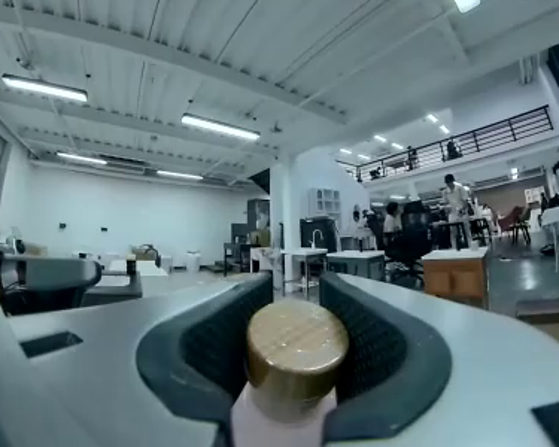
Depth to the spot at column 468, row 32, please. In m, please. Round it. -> Maybe 1.2 metres.
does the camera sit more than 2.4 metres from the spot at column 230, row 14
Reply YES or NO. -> NO
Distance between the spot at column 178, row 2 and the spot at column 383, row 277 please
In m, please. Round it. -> That's roughly 3.7 metres.
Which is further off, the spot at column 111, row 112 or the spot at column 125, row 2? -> That's the spot at column 111, row 112.
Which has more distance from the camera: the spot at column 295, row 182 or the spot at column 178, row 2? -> I think the spot at column 295, row 182.
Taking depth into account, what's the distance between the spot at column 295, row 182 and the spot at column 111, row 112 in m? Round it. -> Around 3.6 metres, point to point.
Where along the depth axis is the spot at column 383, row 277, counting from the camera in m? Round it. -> It's 2.8 metres away.
